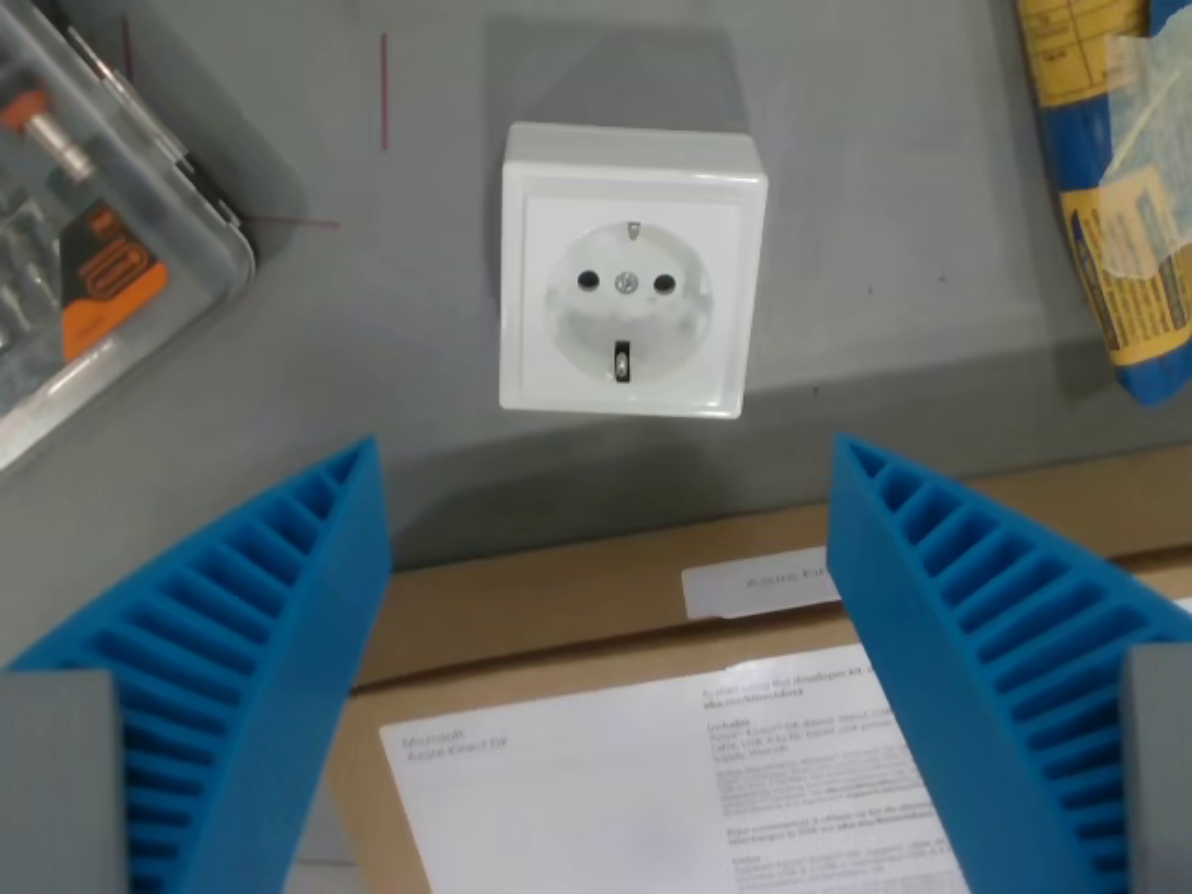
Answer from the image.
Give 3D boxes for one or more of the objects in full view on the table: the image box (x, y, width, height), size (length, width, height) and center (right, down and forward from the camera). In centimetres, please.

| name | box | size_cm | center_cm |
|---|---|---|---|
| white power socket | [499, 123, 268, 294] | [6.2, 5.9, 5.1] | [0.8, -4.7, 28.7] |

